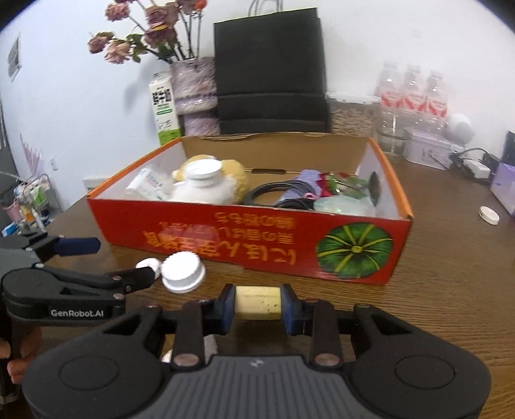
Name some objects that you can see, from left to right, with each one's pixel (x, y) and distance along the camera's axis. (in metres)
1. white plastic cap: [155, 264]; 0.223 m
2. white green carton: [166, 117]; 0.601 m
3. white plastic cap: [182, 272]; 0.203 m
4. flower vase: [193, 82]; 0.492 m
5. white plastic cap: [203, 169]; 0.242 m
6. white plastic bottle: [205, 182]; 0.243 m
7. yellow plush toy: [233, 168]; 0.283 m
8. red cardboard box: [304, 243]; 0.180 m
9. black coiled cable: [304, 188]; 0.315 m
10. clear food container: [351, 114]; 0.439 m
11. white plastic bottle: [388, 88]; 0.416 m
12. white plastic bottle: [412, 108]; 0.415 m
13. white plastic box: [422, 148]; 0.398 m
14. white plastic bottle: [436, 108]; 0.390 m

